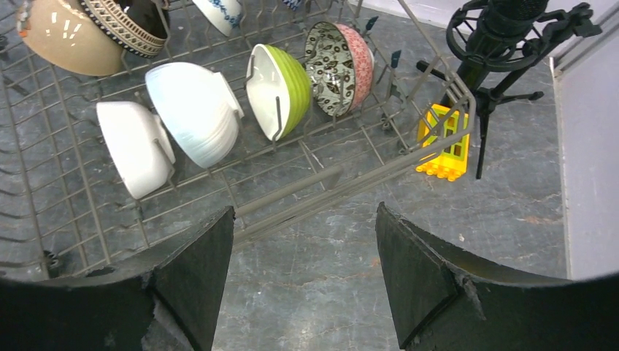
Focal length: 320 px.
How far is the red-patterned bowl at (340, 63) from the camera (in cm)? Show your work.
Actual size: about 10.8 cm
Edges: (339, 24), (339, 115)
Size in pixels = 115 - 24 = 91 px
Distance from the camera = focal length * actual size / size in pixels = 320 * 10.8 / 91 = 38.0 cm
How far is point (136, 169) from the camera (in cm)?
31.7
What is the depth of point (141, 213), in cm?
39.7
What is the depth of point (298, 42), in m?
0.521
